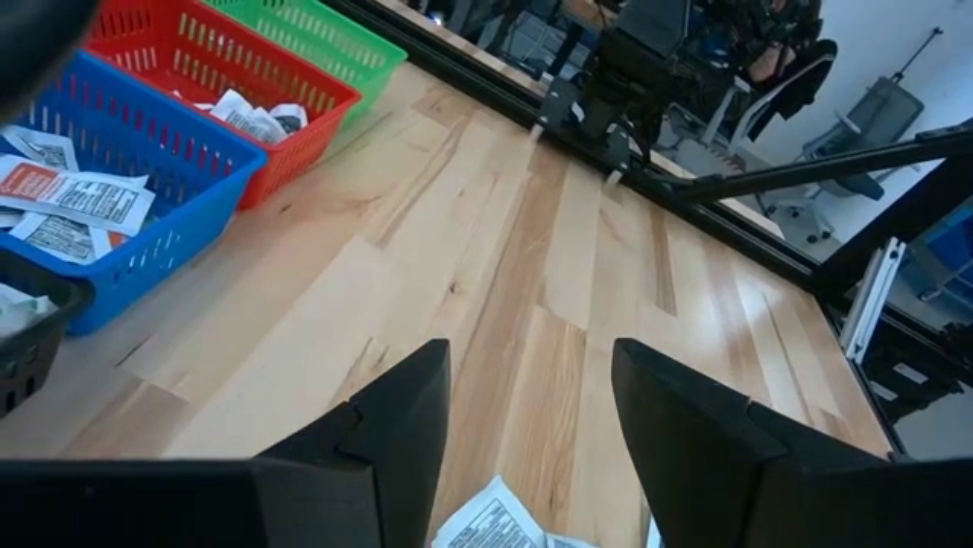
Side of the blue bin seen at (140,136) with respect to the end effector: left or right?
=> Left.
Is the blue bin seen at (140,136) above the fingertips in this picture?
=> Yes.
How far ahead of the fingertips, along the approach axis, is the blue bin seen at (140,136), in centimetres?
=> 17 centimetres.
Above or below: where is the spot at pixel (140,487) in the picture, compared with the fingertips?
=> Below.
